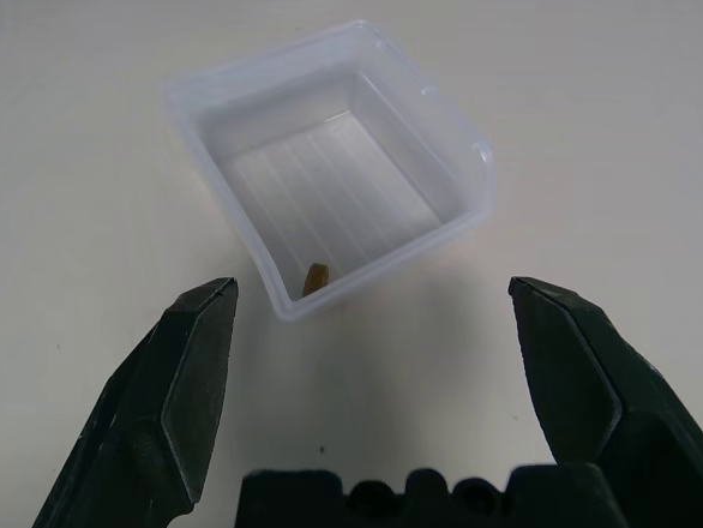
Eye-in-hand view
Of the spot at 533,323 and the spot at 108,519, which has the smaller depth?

spot at 108,519

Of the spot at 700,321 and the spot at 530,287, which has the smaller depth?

spot at 530,287

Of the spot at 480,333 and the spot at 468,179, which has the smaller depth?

spot at 480,333

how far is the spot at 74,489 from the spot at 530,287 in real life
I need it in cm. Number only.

10.0

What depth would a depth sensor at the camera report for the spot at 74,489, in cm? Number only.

6.6

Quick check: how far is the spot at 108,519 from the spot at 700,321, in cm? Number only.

22.6

